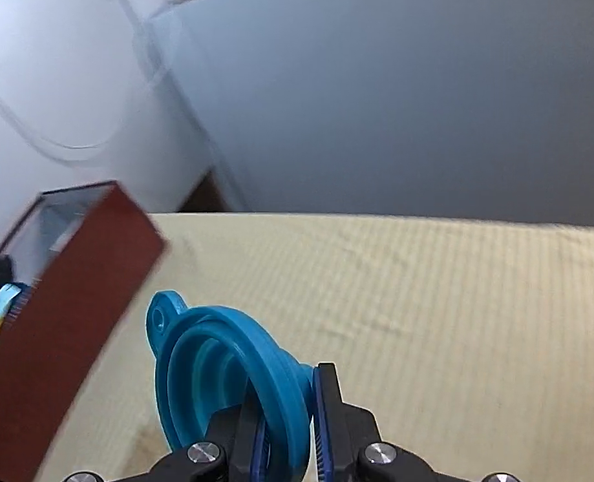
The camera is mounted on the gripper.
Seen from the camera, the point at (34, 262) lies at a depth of 17 in.
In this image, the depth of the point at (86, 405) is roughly 12 in.
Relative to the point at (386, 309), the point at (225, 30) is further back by 11 in.
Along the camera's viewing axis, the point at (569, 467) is 6 in out.
